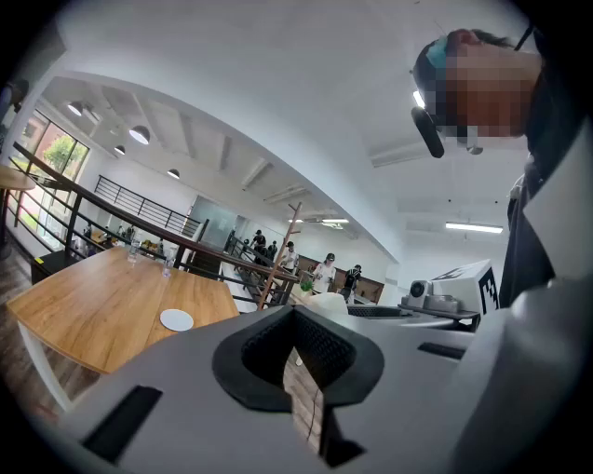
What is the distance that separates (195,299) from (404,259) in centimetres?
458.0

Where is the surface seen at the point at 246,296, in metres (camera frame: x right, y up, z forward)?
(-1.019, -1.214, 2.638)

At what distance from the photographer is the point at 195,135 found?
3236mm

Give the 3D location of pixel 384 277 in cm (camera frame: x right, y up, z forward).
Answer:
(257.7, -120.9, 367.2)

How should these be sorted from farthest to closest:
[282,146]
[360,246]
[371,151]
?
[360,246], [371,151], [282,146]

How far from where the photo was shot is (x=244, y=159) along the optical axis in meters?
4.192

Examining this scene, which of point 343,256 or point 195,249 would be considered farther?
point 343,256

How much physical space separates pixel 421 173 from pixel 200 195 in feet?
23.678

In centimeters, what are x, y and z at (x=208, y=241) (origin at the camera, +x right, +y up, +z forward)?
(-391.9, -20.8, 562.8)

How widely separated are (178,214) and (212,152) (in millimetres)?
2903

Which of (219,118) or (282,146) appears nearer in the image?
(219,118)

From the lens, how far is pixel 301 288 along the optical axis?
186.0 cm

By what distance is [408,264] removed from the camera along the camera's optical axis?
3.285 metres

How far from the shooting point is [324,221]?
15.644 ft

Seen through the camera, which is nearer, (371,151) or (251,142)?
(251,142)

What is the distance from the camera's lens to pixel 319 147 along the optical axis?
172.3 centimetres

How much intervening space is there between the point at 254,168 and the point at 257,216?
2.234 meters

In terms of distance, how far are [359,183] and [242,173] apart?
4.601 metres

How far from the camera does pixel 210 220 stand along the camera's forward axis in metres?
5.670

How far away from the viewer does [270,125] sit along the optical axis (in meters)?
1.315

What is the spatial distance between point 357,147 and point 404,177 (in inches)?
43.86

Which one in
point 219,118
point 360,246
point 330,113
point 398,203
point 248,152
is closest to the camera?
point 219,118

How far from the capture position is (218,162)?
4653mm
